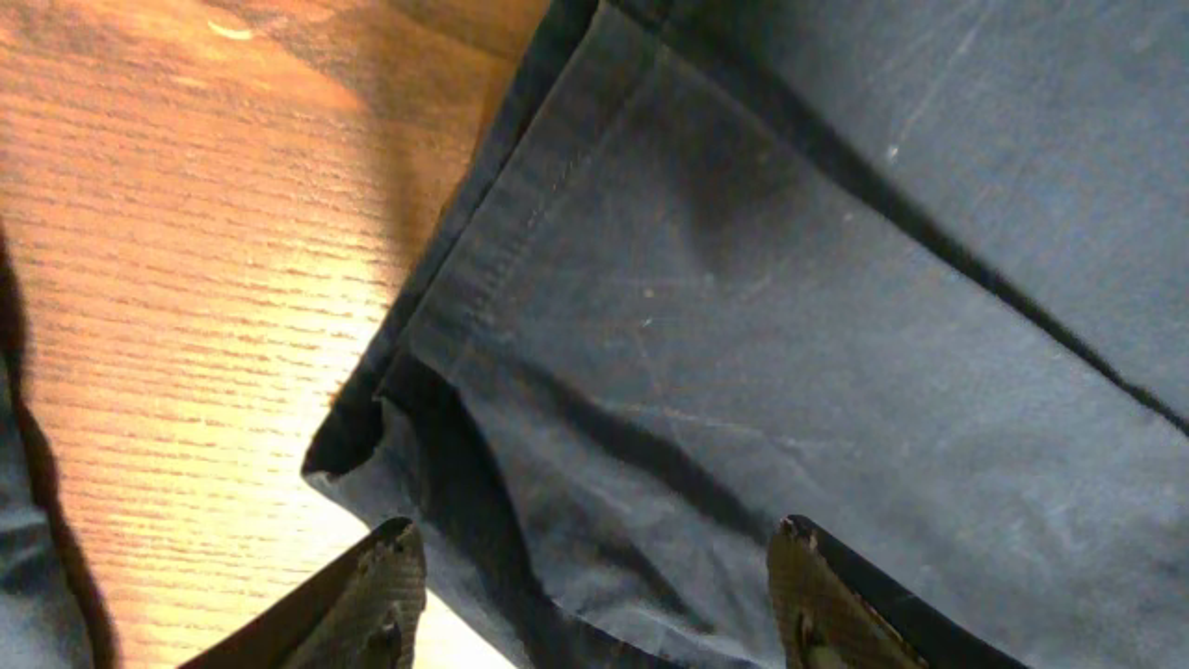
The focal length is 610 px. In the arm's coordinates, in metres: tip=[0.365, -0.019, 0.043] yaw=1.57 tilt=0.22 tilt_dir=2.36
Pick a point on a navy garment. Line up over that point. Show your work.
Navy garment: pixel (794, 290)
Going straight down, the gripper lands at: (561, 413)
Gap right in the image ≈ 0.055 m
Gap up in the image ≈ 0.029 m
Image right, in the arm's axes = (cos(yaw), sin(yaw)) = (cos(1.57), sin(1.57)) = (0.001, 1.000)
Image up, in the arm's axes = (-sin(yaw), cos(yaw)) = (-1.000, 0.001)
Move = gap right × image right + gap up × image up = 0.055 × (0.001, 1.000) + 0.029 × (-1.000, 0.001) = (-0.029, 0.055) m
Target = tip + move = (0.365, -0.019) + (-0.029, 0.055) = (0.336, 0.036) m
Distance to move = √((-0.029)² + 0.055²) = 0.062 m
Lined up before moving (within 0.02 m)? 0.062 ≥ 0.02, so no
